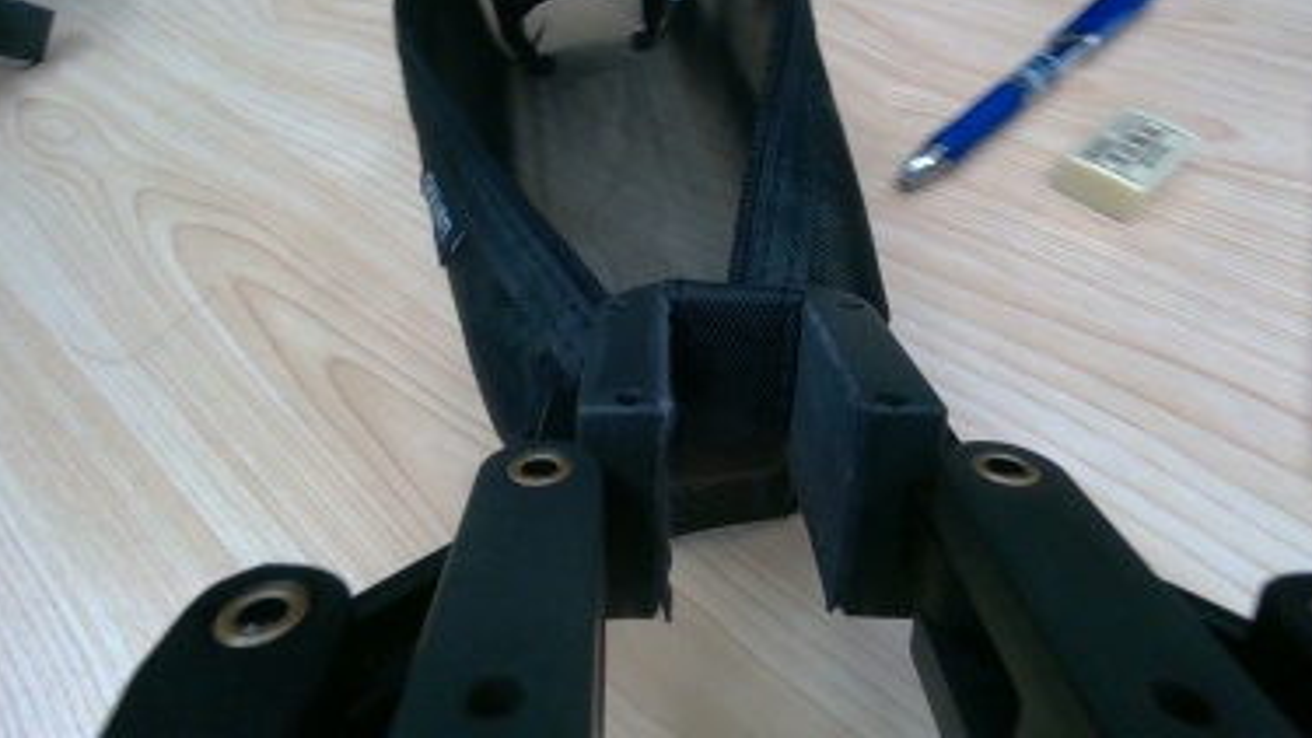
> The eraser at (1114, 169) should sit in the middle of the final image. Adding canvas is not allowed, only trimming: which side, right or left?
left
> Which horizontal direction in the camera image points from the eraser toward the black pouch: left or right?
left
